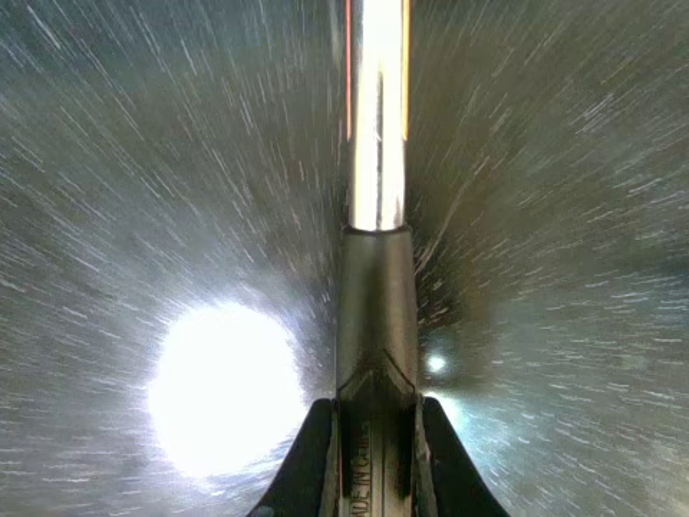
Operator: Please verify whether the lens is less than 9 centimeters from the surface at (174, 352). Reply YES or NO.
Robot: NO
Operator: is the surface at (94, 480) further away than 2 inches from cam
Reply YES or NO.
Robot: YES
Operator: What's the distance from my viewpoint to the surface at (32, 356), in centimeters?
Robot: 12.7 centimeters
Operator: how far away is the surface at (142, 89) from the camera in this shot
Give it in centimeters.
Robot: 11.5 centimeters
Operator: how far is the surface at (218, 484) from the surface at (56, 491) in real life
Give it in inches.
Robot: 1.7 inches
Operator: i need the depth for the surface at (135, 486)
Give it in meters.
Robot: 0.129 meters
